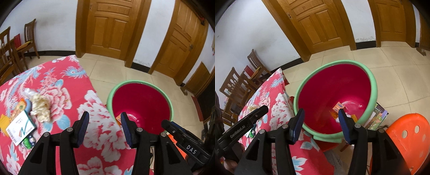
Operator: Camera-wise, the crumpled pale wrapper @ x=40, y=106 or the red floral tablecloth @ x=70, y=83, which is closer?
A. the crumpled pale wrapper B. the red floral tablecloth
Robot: A
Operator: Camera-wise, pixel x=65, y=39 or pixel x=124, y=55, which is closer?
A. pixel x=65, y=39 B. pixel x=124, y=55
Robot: A
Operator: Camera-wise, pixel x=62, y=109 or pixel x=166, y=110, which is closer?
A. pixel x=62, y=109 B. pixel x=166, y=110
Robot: A
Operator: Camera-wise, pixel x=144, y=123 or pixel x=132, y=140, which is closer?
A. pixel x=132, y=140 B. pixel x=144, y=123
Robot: A
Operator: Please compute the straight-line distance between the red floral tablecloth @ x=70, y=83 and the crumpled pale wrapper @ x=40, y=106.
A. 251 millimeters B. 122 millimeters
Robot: B
